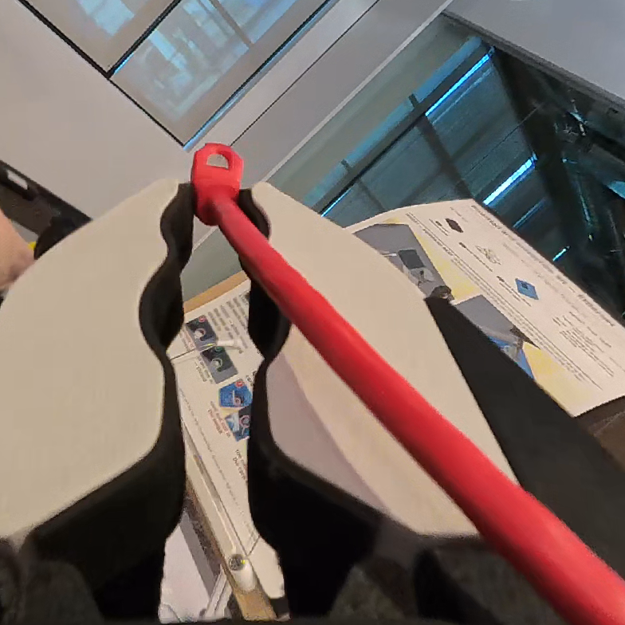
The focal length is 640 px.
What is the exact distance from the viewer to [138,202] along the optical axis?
113mm

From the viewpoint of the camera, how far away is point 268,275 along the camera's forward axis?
94mm

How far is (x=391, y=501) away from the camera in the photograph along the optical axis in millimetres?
72

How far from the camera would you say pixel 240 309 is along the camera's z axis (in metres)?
0.661

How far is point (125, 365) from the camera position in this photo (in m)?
0.083

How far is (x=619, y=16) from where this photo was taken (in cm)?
316.7

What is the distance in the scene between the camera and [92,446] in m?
0.073
